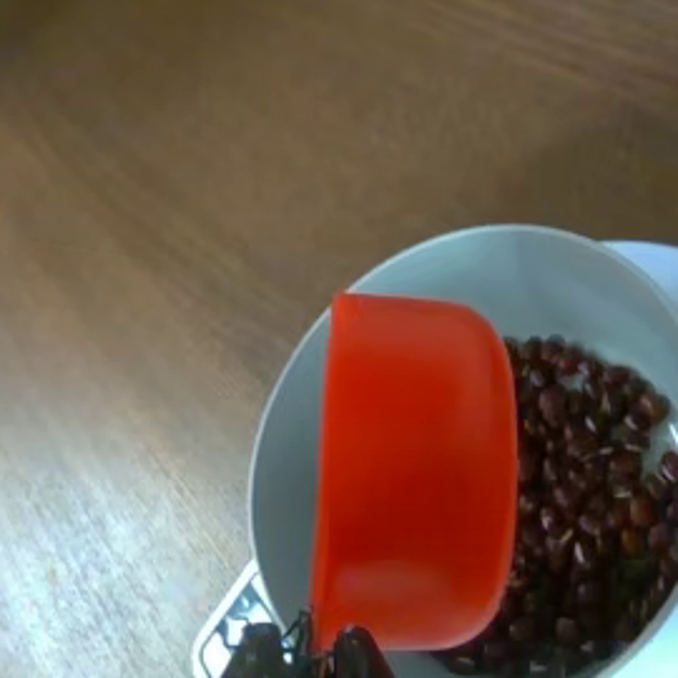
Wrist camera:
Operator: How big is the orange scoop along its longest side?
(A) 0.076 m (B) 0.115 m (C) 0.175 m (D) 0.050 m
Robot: D
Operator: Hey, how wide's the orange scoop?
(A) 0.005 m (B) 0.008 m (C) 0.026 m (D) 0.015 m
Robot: C
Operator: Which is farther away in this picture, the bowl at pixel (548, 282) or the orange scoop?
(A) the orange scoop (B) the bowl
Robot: B
